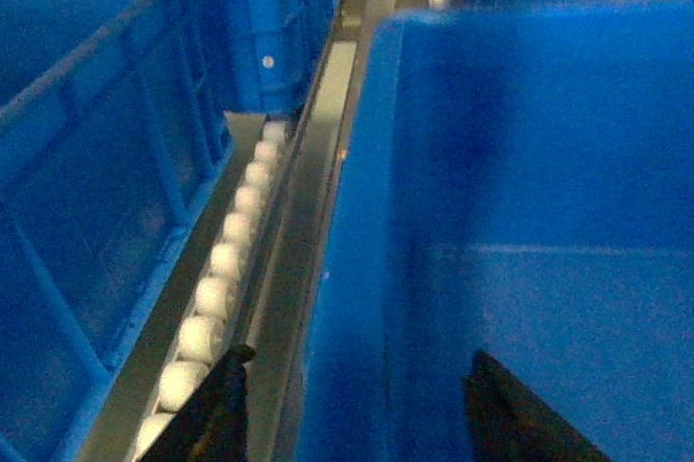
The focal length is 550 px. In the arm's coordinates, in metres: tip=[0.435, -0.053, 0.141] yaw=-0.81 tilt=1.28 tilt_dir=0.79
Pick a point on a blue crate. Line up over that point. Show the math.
Blue crate: pixel (53, 78)
Spot straight below the gripper: (360, 399)
Error right in the image ≈ -0.133 m
Error up in the image ≈ 0.188 m
Image right, in the arm's axes = (cos(yaw), sin(yaw)) = (cos(-0.81), sin(-0.81)) = (0.689, -0.724)
Image up, in the arm's axes = (-sin(yaw), cos(yaw)) = (0.724, 0.689)
Move = error right × image right + error up × image up = -0.133 × (0.689, -0.724) + 0.188 × (0.724, 0.689) = (0.044, 0.226) m
Target = tip + move = (0.435, -0.053) + (0.044, 0.226) = (0.479, 0.173) m
Length of the move = √(0.044² + 0.226²) = 0.230 m
Lined up before the move (within 0.02 m)? 0.230 ≥ 0.02, so no
